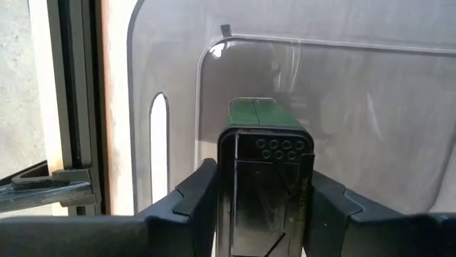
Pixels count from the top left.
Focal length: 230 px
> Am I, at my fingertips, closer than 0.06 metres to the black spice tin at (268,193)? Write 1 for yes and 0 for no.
1
